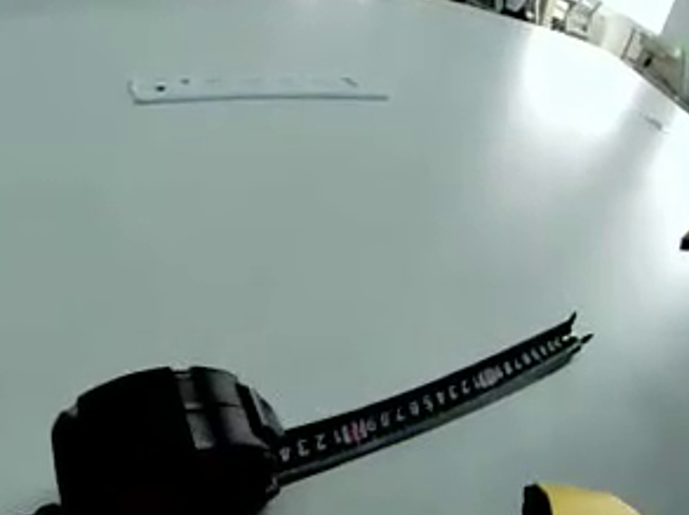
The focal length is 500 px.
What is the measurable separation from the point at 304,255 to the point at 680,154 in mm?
819

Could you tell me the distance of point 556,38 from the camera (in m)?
1.098

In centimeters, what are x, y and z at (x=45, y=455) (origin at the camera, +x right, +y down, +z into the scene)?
(-13.4, 9.4, 18.8)

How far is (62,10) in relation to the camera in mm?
537

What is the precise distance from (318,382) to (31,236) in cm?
20.0

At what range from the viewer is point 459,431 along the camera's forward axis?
262 millimetres

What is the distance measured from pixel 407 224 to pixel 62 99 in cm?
32.2

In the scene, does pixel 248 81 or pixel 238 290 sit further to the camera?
pixel 248 81

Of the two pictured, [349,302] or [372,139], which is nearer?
[349,302]

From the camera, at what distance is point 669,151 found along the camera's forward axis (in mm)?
744

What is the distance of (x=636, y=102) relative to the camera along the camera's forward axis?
906mm

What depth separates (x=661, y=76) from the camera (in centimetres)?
346.7

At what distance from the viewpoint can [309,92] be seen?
1.599 feet

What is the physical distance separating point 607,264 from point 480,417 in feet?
0.790

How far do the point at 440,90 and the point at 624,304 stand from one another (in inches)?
13.40

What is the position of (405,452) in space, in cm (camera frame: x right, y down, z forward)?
(3.4, 10.0, 24.4)

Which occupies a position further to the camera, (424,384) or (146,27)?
(146,27)

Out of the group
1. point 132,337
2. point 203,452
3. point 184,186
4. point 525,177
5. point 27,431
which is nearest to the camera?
point 203,452

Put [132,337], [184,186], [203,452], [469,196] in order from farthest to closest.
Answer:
[469,196] → [184,186] → [132,337] → [203,452]

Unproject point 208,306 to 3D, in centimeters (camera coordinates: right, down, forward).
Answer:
(-7.7, 2.8, 27.5)

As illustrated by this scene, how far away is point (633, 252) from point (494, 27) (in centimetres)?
69.7

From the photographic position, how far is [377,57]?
2.023 feet

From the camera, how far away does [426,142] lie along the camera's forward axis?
0.477m
